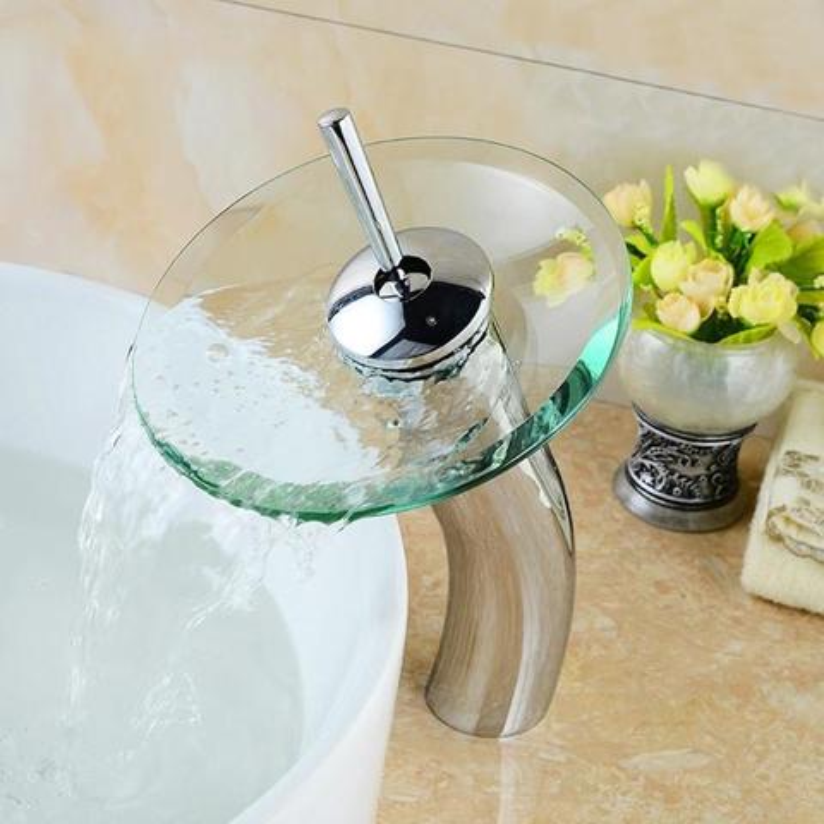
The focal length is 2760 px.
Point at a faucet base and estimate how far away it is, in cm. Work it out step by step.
Pixel: (505, 601)
Opposite edges: (484, 735), (526, 460)
Apparent size = sqrt((526 - 484)**2 + (735 - 460)**2) = 278 px
Real size ~ 10.2 cm
Depth = focal length * real size / apparent size = 2760 * 10.2 / 278 = 101.3 cm
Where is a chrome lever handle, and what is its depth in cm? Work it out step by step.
Pixel: (361, 184)
Opposite edges: (330, 110), (393, 268)
Apparent size = sqrt((393 - 330)**2 + (268 - 110)**2) = 170 px
Real size ~ 5.6 cm
Depth = focal length * real size / apparent size = 2760 * 5.6 / 170 = 90.9 cm
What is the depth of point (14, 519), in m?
1.128
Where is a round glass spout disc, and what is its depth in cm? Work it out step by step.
Pixel: (342, 412)
Opposite edges: (139, 412), (624, 254)
Apparent size = sqrt((624 - 139)**2 + (412 - 254)**2) = 510 px
Real size ~ 17.6 cm
Depth = focal length * real size / apparent size = 2760 * 17.6 / 510 = 95.2 cm
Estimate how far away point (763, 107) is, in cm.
109.9
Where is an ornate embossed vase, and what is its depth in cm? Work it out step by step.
Pixel: (696, 424)
Opposite edges: (656, 526), (725, 347)
Apparent size = sqrt((725 - 656)**2 + (526 - 347)**2) = 192 px
Real size ~ 7.7 cm
Depth = focal length * real size / apparent size = 2760 * 7.7 / 192 = 110.7 cm
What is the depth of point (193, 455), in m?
0.923
